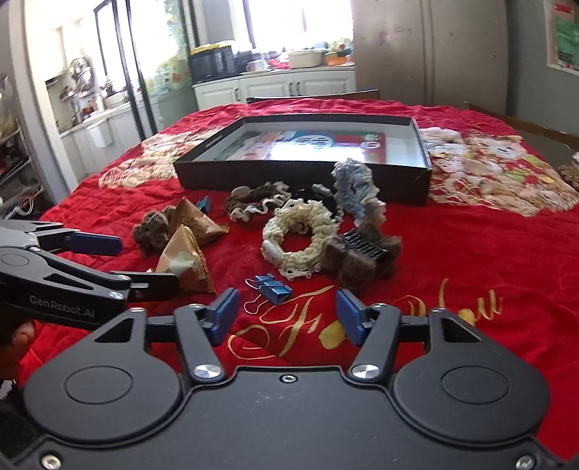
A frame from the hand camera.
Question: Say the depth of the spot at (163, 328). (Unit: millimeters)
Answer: 77 mm

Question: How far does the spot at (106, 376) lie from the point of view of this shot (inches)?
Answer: 2 in

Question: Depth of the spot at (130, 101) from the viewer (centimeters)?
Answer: 155 cm

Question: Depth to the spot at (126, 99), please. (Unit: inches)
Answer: 99 in

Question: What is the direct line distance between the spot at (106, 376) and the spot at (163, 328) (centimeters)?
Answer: 3 cm

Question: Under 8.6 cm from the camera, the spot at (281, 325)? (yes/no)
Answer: no

